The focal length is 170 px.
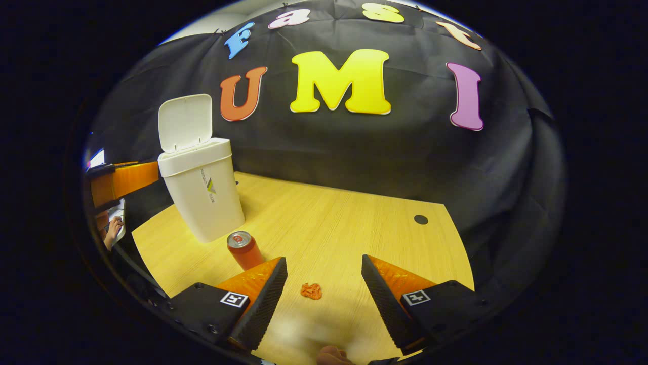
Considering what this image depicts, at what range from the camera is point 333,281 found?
296mm

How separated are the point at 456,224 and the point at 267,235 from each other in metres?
0.827

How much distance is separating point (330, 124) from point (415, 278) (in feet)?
1.893

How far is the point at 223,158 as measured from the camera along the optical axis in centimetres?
35.3

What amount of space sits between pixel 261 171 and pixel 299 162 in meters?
0.227

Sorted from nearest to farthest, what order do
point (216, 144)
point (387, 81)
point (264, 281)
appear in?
point (264, 281), point (216, 144), point (387, 81)

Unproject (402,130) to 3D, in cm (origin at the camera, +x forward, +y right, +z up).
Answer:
(48.9, 27.4, 22.3)

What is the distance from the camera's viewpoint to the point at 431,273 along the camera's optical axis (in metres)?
0.284

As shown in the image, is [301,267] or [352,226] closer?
[301,267]

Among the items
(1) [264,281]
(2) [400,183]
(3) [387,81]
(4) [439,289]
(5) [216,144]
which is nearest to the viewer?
(4) [439,289]

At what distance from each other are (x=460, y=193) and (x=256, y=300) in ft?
2.523

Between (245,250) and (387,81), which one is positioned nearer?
(245,250)

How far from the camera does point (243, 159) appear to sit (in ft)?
2.517

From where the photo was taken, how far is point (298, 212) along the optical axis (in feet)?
1.737

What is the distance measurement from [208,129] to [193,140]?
7.7 centimetres

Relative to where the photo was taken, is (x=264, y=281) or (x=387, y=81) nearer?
(x=264, y=281)

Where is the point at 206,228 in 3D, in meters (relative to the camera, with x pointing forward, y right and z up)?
(0.371, -0.346, -0.140)

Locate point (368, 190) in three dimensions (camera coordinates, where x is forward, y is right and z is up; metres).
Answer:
(0.654, 0.182, -0.016)

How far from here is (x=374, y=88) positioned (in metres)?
0.447

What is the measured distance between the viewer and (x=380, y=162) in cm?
57.6

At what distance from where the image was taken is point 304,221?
490 mm

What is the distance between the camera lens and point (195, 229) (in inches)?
13.42

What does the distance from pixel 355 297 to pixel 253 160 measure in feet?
2.491
